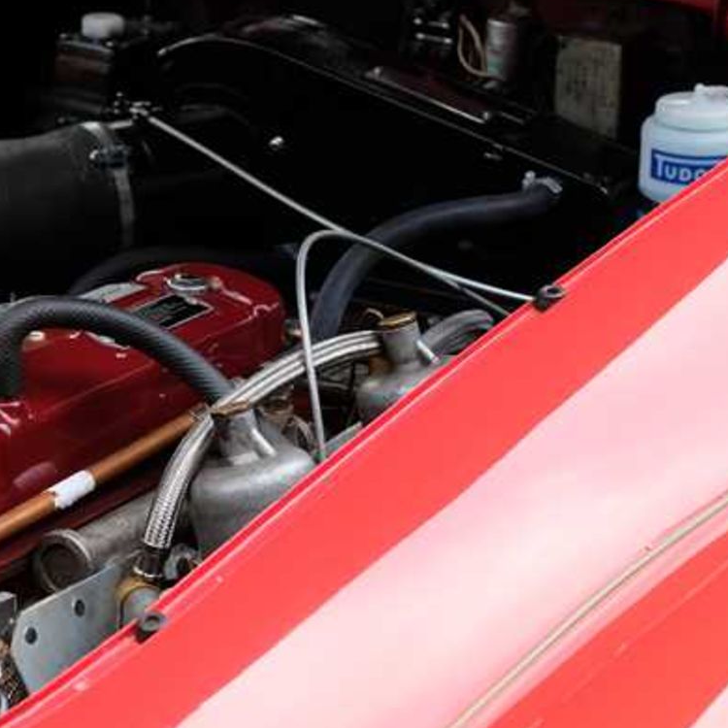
As far as I can tell, the braided metal hose at (207, 428) is 2.00 m from the camera.
The Euclidean distance from the point at (603, 422) to the braided metal hose at (207, 428) measures 0.26 m.
Taking depth into account, the point at (310, 575) and the point at (261, 648) are 0.07 m apart.
